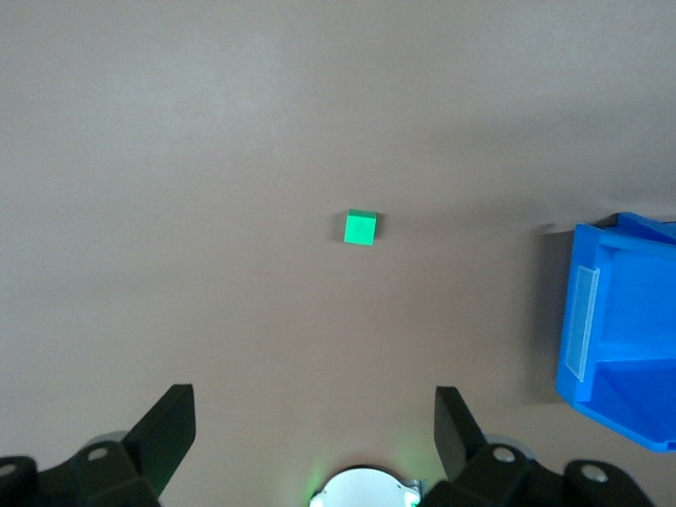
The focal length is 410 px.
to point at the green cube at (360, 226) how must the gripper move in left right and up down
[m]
right: 0.034, up: 0.071
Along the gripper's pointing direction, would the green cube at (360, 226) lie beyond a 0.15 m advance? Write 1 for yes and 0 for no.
1
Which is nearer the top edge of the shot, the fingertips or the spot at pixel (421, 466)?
the fingertips
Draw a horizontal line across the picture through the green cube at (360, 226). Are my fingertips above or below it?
below
